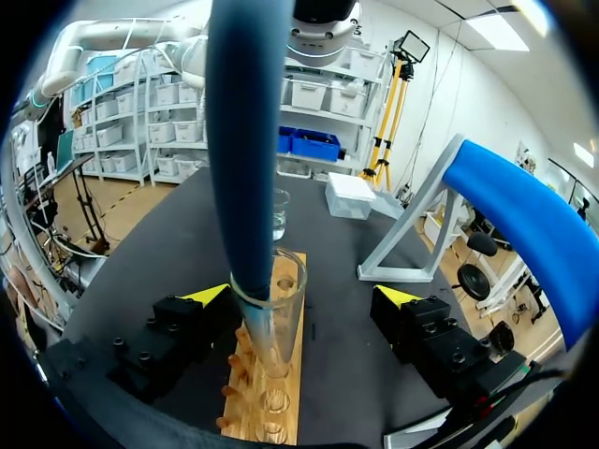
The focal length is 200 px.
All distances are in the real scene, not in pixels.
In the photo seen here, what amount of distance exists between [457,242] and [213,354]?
2.65 metres

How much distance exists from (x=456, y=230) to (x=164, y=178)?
11.038ft

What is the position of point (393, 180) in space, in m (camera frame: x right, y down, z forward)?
(1.166, -0.502, 2.345)

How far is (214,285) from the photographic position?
26.4 cm

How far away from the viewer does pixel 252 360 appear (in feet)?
0.56

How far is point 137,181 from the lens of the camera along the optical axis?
1.94 m

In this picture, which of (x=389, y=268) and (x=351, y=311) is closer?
(x=351, y=311)

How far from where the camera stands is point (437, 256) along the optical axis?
0.29m

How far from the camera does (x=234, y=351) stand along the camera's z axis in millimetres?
189

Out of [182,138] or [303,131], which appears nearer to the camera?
[182,138]

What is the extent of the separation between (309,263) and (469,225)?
9.964ft

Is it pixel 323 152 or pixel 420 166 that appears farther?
pixel 420 166

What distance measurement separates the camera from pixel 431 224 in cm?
183.3

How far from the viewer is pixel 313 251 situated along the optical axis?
0.37 meters

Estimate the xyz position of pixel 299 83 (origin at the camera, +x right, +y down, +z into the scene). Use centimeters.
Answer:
(-3.6, -104.9, 127.7)

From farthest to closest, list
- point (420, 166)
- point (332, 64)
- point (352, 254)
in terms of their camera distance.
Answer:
point (420, 166)
point (332, 64)
point (352, 254)

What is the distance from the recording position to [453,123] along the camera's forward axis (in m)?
1.85

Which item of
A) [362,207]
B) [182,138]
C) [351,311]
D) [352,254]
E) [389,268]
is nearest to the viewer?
[351,311]

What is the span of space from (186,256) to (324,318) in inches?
9.75

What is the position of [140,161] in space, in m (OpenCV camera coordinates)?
(-2.097, -0.739, 1.820)

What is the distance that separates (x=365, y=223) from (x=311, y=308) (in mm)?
281

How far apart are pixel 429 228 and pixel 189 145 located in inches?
105.67

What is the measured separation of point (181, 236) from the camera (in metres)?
0.33
